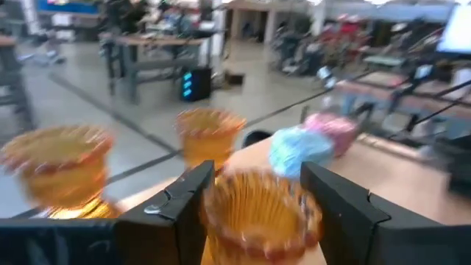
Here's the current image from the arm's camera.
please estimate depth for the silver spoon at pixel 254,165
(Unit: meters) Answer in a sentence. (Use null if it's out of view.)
null
